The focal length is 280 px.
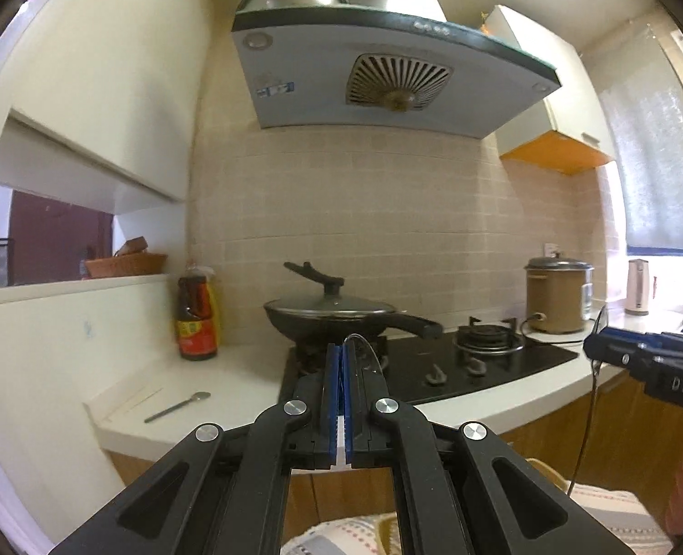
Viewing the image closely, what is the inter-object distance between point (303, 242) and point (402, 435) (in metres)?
0.87

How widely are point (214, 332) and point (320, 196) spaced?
551 millimetres

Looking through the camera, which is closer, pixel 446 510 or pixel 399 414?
pixel 446 510

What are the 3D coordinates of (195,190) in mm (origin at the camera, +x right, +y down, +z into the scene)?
(-511, -308, 857)

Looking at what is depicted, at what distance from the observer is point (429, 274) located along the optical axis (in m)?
0.97

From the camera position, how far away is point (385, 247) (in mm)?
944

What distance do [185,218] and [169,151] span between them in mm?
242

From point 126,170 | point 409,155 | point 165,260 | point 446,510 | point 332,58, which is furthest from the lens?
point 409,155

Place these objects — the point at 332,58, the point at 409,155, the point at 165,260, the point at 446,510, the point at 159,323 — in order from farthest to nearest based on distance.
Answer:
the point at 409,155 → the point at 165,260 → the point at 159,323 → the point at 332,58 → the point at 446,510

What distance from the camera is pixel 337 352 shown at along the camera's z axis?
0.379 feet

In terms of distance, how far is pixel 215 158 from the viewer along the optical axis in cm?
86.0

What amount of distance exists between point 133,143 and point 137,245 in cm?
31.4

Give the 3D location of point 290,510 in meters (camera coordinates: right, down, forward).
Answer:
(-0.087, 0.398, 0.351)

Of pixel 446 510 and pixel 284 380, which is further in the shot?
pixel 284 380

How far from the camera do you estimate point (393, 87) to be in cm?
68.4

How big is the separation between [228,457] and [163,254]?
0.91 metres

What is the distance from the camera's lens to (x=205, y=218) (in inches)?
34.13

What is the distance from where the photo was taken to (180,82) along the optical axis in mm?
648

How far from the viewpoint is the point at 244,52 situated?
458 millimetres

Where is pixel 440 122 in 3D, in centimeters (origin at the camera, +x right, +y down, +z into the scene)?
(37.4, -58.9, 90.3)

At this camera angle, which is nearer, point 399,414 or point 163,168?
point 399,414

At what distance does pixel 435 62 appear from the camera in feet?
1.84

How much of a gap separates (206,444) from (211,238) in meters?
0.93
